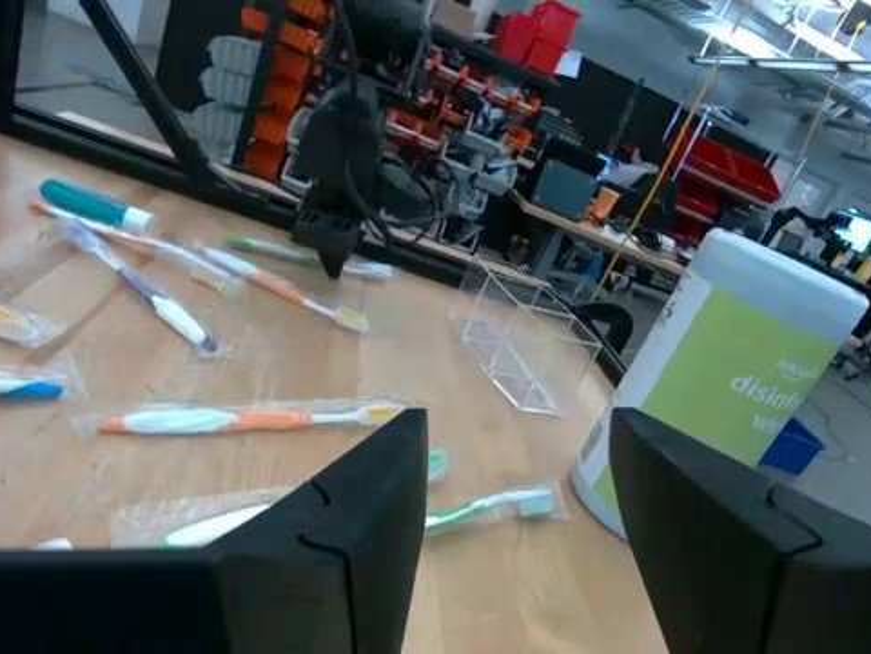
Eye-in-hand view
Am I, at my fingertips, closer than 20 cm to the yellow-orange handle @ column 254, row 418?
(a) No (b) Yes
a
Tool tip moves 12 cm along its heading. Still short of the white canister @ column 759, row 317 afterwards?
(a) Yes (b) No
a
My fingers vs the white canister: how far apart, left to right?
(a) 16.3 cm left (b) 16.3 cm right
b
